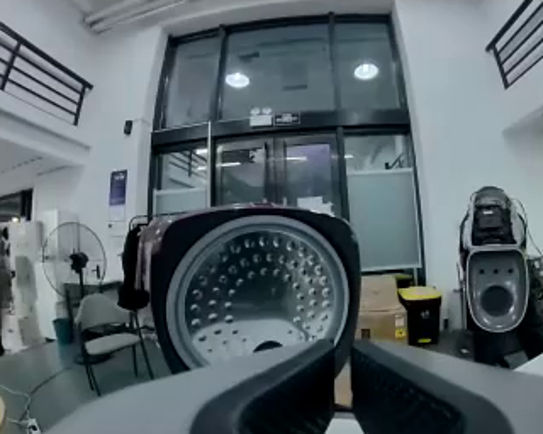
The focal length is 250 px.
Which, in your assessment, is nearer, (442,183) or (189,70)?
(442,183)

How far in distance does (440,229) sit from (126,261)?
11.448ft

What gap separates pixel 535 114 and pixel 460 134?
2.947 ft

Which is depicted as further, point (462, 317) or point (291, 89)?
point (291, 89)

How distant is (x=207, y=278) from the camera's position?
0.293 metres

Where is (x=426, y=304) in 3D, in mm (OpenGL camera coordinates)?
(1443, -859, -2064)

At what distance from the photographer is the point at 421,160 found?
2549mm

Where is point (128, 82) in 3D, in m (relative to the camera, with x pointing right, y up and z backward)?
(-2.158, 1.908, -3.421)

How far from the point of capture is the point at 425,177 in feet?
8.174

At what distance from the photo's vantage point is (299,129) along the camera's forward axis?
3080 millimetres

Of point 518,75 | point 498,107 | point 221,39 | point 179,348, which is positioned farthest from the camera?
point 221,39

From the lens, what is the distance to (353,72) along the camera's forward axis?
10.024 feet

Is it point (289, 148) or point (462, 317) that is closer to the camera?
point (462, 317)

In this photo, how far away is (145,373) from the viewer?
83.44 inches

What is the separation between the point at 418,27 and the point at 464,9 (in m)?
0.961

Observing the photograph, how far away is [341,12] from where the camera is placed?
3105 millimetres

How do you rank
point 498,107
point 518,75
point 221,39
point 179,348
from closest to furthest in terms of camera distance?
point 179,348 → point 518,75 → point 498,107 → point 221,39

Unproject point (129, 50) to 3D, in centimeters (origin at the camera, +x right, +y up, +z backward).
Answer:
(-230.8, 251.4, -349.2)

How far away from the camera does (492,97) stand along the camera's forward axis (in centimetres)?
226.9

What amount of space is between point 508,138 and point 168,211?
4.469 m

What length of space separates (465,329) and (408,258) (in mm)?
1095

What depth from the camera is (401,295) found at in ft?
7.414

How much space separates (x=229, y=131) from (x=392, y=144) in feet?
6.770
